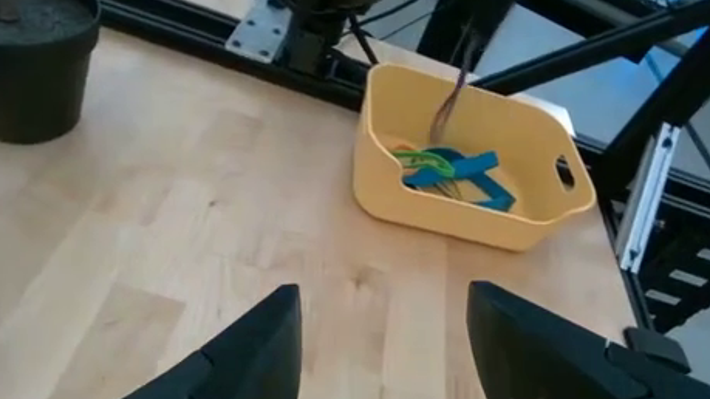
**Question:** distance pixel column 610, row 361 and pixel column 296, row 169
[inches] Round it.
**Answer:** 16 in

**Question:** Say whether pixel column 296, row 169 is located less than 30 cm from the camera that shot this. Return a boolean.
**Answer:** False

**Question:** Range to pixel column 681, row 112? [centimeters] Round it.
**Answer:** 51 cm

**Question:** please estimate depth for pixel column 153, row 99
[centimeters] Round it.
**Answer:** 46 cm

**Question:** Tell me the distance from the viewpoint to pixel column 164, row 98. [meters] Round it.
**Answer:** 0.47 m

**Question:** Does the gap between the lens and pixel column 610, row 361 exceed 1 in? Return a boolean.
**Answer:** True

